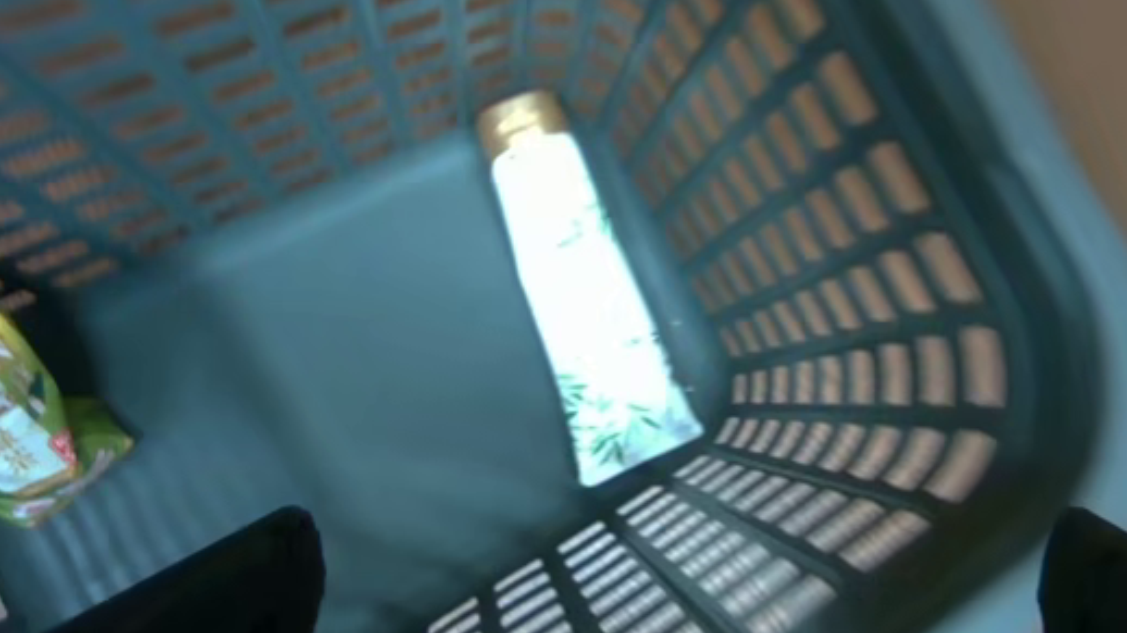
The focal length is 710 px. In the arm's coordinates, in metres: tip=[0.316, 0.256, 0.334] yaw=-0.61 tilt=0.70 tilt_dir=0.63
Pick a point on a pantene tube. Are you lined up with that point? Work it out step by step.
Pantene tube: pixel (629, 416)
Where the gripper would land if it went straight down: (516, 464)
Error right in the image ≈ 0.059 m
Error up in the image ≈ 0.026 m
Image right, in the arm's axes = (cos(yaw), sin(yaw)) = (cos(-0.61), sin(-0.61)) = (0.820, -0.573)
Image up, in the arm's axes = (-sin(yaw), cos(yaw)) = (0.573, 0.820)
Move = error right × image right + error up × image up = 0.059 × (0.820, -0.573) + 0.026 × (0.573, 0.820) = (0.063, -0.012) m
New position = tip + move = (0.316, 0.256) + (0.063, -0.012) = (0.379, 0.244) m
Length of the move = √(0.063² + (-0.012)²) = 0.064 m
Lined up (within 0.02 m)? 0.064 ≥ 0.02, so no
